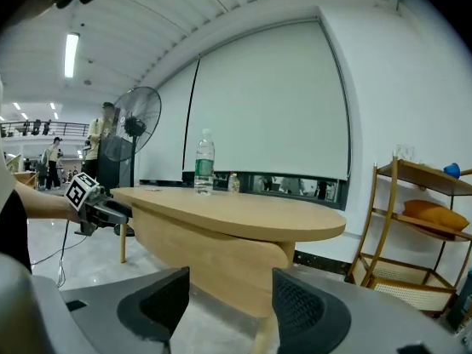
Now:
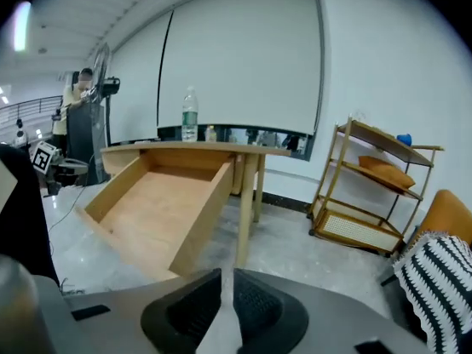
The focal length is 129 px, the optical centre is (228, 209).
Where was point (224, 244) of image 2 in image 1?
[238, 326]
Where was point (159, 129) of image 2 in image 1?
[184, 173]
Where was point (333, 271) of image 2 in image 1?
out of view
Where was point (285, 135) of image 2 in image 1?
[315, 182]
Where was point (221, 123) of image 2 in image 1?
[244, 171]
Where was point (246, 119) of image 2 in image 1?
[271, 166]
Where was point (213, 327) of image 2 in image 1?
out of view
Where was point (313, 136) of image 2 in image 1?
[346, 181]
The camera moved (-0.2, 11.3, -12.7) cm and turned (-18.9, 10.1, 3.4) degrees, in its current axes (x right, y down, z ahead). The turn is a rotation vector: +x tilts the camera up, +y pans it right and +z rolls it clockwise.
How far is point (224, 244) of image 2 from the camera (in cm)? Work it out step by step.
In image 1: (238, 326)
Lens distortion: too large to triangulate
Depth by eye ≈ 63.7 cm
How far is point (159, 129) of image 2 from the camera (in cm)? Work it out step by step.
In image 1: (184, 173)
Lens distortion: too large to triangulate
Depth by eye ≈ 140.6 cm
